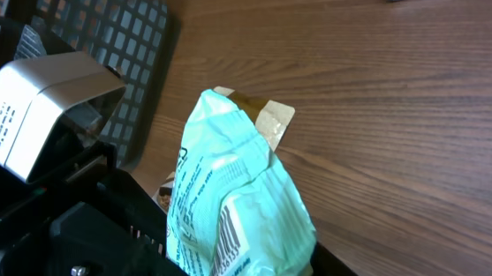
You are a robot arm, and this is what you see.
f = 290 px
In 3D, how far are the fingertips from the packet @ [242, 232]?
It's 3 cm.
